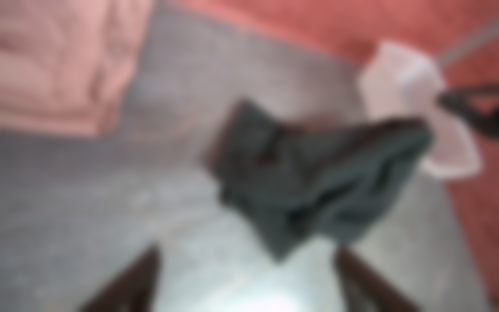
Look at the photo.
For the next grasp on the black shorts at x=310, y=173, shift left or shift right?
Confirmed: right.

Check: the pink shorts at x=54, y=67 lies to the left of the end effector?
yes

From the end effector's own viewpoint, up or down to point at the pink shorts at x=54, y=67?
Camera frame says up.

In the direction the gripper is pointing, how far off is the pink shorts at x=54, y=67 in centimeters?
Roughly 19.5 cm.

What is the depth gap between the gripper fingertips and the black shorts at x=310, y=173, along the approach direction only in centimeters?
Approx. 17.5 cm.

